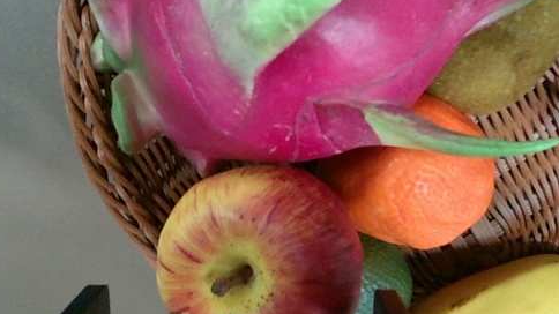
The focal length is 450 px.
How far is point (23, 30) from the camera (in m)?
0.22
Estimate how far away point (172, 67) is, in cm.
12.6
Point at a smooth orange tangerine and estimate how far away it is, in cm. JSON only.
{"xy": [414, 193], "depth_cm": 17.1}
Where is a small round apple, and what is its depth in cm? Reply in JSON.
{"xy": [259, 267], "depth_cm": 14.1}
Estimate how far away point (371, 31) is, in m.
0.11
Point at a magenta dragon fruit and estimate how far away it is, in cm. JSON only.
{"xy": [290, 37], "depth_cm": 10.1}
